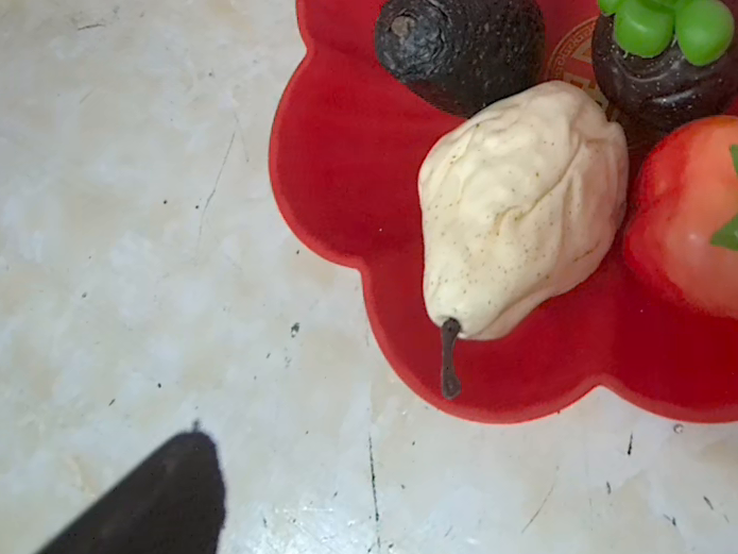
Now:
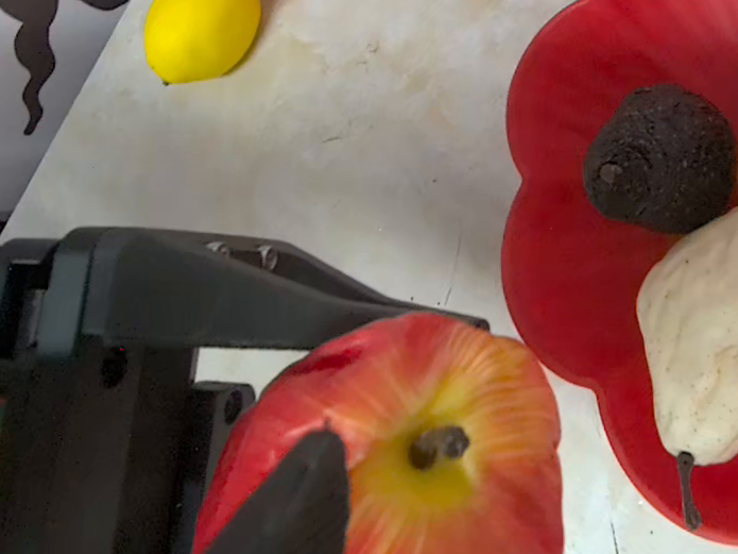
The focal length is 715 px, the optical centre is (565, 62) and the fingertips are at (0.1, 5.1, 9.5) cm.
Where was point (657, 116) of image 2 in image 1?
out of view
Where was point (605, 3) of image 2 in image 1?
out of view
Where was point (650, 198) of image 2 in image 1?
[443, 57]
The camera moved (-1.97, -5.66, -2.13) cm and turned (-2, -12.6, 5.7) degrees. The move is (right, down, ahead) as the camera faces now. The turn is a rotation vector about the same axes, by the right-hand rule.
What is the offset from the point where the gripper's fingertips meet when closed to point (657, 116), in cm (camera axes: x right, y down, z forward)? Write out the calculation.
Same point in image 1: out of view, so can't triangulate
Depth ≈ 28.5 cm
Right of the camera ≈ 3.7 cm
Down from the camera ≈ 2.0 cm
From the fingertips = (right, down, depth) - fingertips = (3.7, 2.0, 28.5) - (0.1, 5.1, 9.5) = (3.6, -3.1, 19.0) cm
Would closing now pinch that exact spot? no
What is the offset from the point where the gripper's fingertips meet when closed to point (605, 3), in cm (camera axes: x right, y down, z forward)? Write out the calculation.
Same point in image 1: out of view, so can't triangulate
Depth ≈ 34.4 cm
Right of the camera ≈ 1.9 cm
Down from the camera ≈ -2.6 cm
From the fingertips = (right, down, depth) - fingertips = (1.9, -2.6, 34.4) - (0.1, 5.1, 9.5) = (1.8, -7.7, 24.9) cm
Would closing now pinch that exact spot? no
